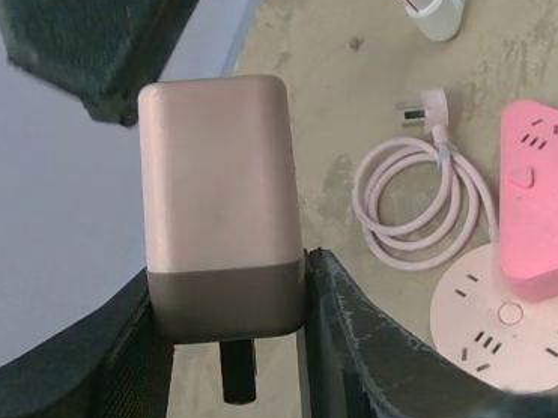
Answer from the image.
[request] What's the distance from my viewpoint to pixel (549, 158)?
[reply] 40.3 centimetres
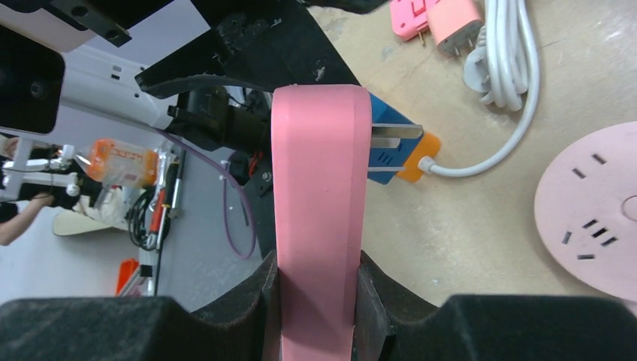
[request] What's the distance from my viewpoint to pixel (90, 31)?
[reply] 15.1 centimetres
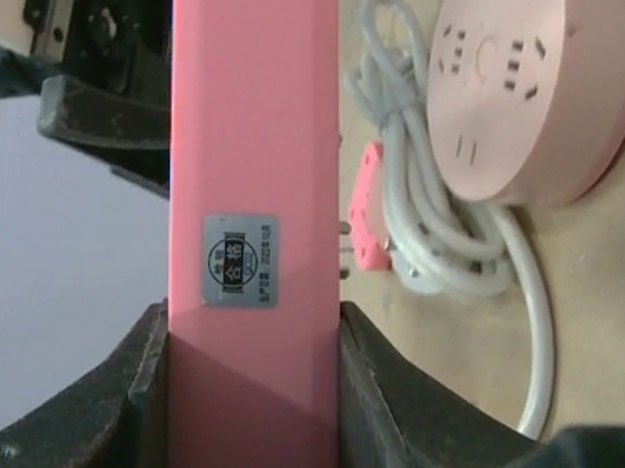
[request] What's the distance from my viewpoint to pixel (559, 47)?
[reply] 20.9 centimetres
